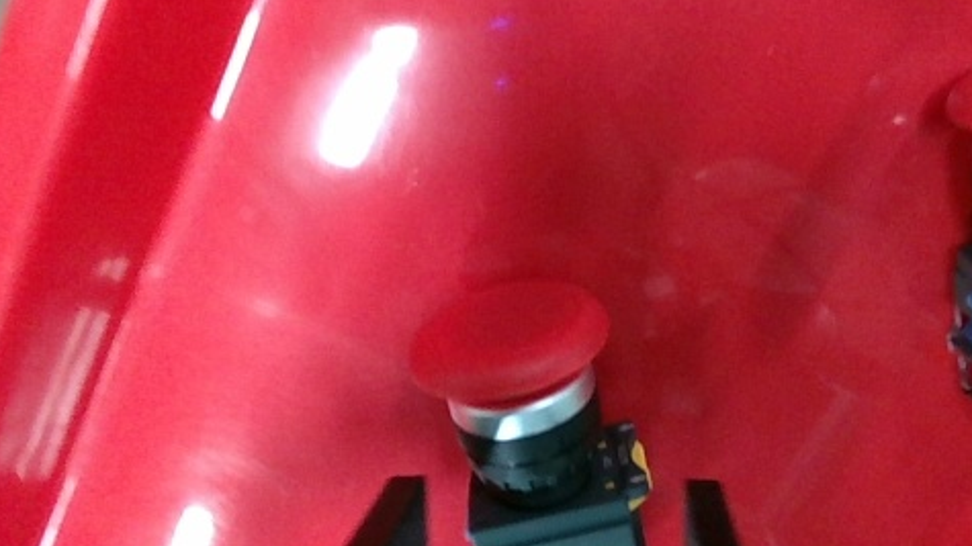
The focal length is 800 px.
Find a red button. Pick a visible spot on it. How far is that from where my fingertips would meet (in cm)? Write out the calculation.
Where the fingertips would meet: pixel (554, 519), depth ~ 16.4 cm
Red button: pixel (504, 344), depth ~ 15.5 cm
Forward = object depth - fingertip depth = 15.5 - 16.4 = -0.9 cm
Right of the fingertips ~ -0.9 cm
Down from the fingertips ~ -3.8 cm
Straight-line distance = sqrt(forward**2 + right**2 + down**2) = sqrt((-0.9)**2 + (-0.9)**2 + (-3.8)**2) = 4.0 cm
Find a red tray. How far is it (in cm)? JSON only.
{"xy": [400, 15], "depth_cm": 15.5}
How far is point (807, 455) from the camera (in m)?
0.193
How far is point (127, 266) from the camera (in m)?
0.156
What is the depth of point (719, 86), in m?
0.166
